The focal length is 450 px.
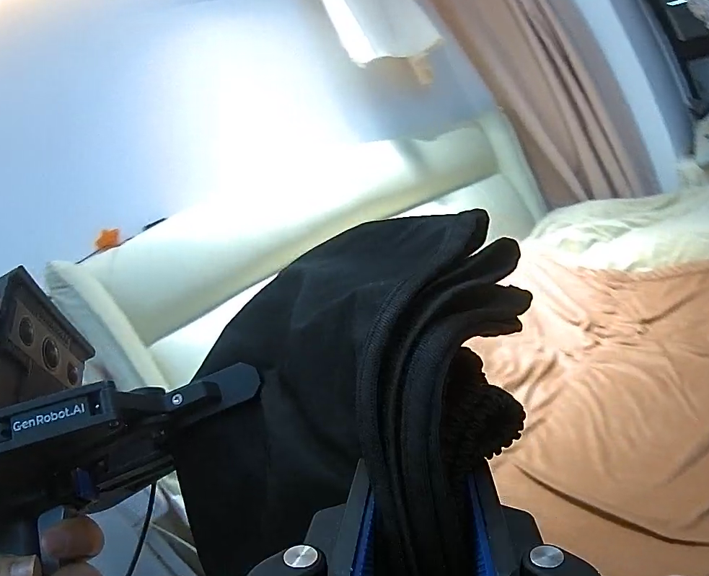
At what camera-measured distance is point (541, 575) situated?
61 millimetres

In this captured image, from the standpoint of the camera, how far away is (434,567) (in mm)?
84

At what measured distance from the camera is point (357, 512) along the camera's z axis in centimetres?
8.8

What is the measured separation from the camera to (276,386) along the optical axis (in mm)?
166

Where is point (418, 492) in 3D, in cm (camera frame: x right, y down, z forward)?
(1.3, 4.5, 9.0)

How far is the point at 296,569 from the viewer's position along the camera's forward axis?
7.0cm

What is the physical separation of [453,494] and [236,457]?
10.2 cm

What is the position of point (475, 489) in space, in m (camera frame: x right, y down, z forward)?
(0.027, 0.047, 0.093)

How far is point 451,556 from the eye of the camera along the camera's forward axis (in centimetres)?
8.5

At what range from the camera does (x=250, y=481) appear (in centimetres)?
16.0

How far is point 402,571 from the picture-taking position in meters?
0.085

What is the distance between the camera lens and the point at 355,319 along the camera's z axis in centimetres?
14.2

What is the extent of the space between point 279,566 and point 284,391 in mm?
93

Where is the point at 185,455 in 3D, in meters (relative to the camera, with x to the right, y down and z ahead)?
(-0.075, 0.068, 0.171)
